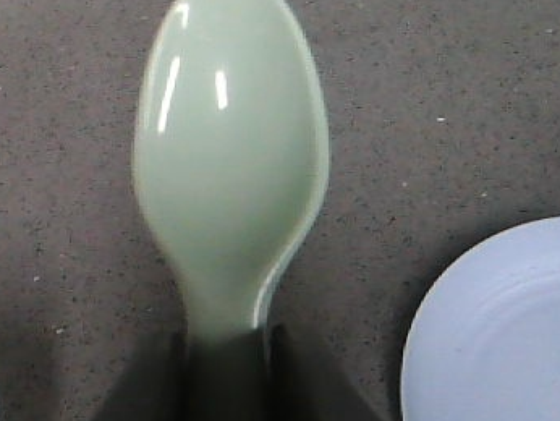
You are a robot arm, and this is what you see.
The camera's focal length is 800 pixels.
1. Estimate depth: point (109, 340). Answer in mm. Reply in plain English.
The depth of point (109, 340) is 431 millimetres.
2. Please determine how far apart point (269, 203) and point (97, 386) are. Answer in mm. Reply in plain English.
The real-world distance between point (269, 203) and point (97, 386) is approximately 316 millimetres.
3. the depth at point (72, 340) (mm)? Reply in plain English.
From the viewpoint of this photo, point (72, 340) is 431 millimetres away.
4. What distance is point (177, 122) from the camera at (mm)? Reply in plain English.
The camera sees point (177, 122) at a depth of 130 millimetres.
5. Which one is more distant from the lens: point (97, 386) or point (321, 195)? Reply in plain English.
Comparing how far point (97, 386) and point (321, 195) are from the camera, the farther is point (97, 386).
6. Now find how far point (177, 122) is from point (8, 297). Answer in mm. Reply in plain English.
The distance separating point (8, 297) and point (177, 122) is roughly 349 millimetres.
